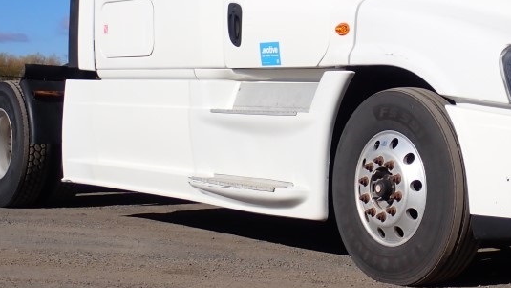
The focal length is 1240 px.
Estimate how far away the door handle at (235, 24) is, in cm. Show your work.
Edges: (234, 2), (234, 46)
Real span ≈ 27.5 cm
Span in pixels = 46 - 2 = 44 px
Depth = focal length * real span / span in pixels = 1240 * 27.5 / 44 = 775.0 cm
